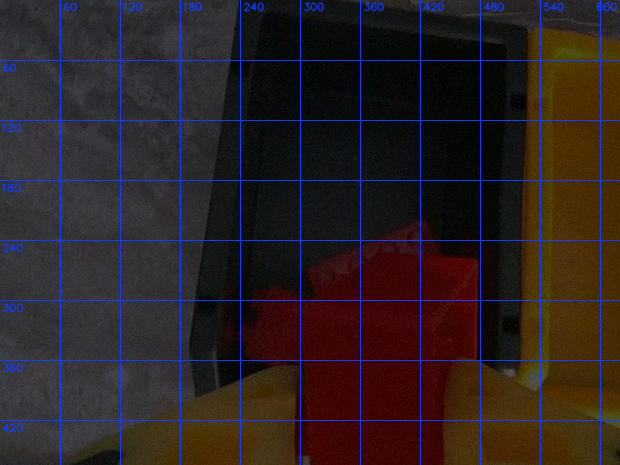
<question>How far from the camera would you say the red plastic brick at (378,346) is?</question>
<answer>The distance from the camera to the red plastic brick at (378,346) comes out to 8 cm.</answer>
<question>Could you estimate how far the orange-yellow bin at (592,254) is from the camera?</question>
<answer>Seen from the camera, the orange-yellow bin at (592,254) lies at a depth of 27 cm.</answer>
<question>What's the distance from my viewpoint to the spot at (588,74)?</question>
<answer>The distance between the lens and the spot at (588,74) is 22 cm.</answer>
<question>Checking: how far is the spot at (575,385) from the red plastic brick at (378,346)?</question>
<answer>Measured in 3D, the distance from the spot at (575,385) to the red plastic brick at (378,346) is 23 cm.</answer>
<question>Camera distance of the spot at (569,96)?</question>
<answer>The distance between the lens and the spot at (569,96) is 25 cm.</answer>
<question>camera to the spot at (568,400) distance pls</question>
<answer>The z-distance from the camera to the spot at (568,400) is 23 cm.</answer>
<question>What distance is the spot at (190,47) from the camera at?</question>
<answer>The spot at (190,47) sits 28 cm from the camera.</answer>
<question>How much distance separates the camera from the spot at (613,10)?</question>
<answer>From the viewpoint of this photo, the spot at (613,10) is 30 cm away.</answer>
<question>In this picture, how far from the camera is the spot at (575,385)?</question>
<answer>The spot at (575,385) lies at roughly 26 cm from the camera.</answer>
